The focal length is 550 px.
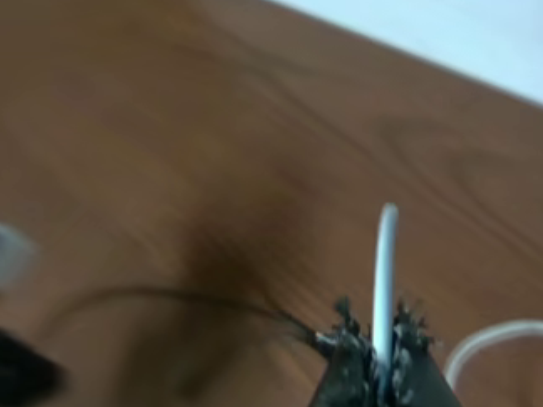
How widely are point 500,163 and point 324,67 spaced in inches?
9.81

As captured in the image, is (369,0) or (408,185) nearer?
(408,185)

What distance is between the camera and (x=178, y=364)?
1.597 ft

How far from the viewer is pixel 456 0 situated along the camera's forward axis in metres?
0.480

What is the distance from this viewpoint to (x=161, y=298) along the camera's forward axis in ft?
1.745

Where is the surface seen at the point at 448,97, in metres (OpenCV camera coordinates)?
(0.185, -0.111, 0.545)

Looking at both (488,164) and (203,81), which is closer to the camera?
(488,164)

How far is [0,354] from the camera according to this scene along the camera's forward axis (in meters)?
0.343

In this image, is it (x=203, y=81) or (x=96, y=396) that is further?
(x=203, y=81)

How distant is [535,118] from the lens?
49.1cm

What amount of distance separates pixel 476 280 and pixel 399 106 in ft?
0.710

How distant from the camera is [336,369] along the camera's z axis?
85 millimetres

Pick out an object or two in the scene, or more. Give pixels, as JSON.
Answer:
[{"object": "white cable", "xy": [384, 258]}]

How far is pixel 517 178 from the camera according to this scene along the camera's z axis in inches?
18.24

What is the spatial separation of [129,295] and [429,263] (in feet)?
0.933

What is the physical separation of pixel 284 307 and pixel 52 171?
0.366m

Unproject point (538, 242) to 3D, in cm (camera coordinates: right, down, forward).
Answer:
(22.2, 3.3, 42.4)

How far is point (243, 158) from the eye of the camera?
598mm
